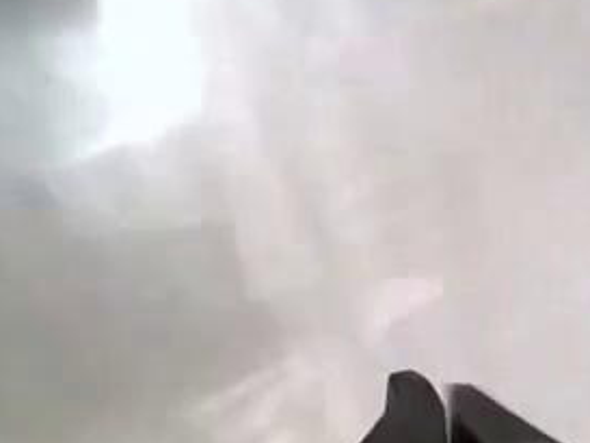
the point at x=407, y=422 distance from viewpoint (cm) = 8.4
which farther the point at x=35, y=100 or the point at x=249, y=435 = point at x=249, y=435
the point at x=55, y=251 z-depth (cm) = 10.6
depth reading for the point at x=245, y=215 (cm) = 11.9
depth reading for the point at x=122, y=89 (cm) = 10.8
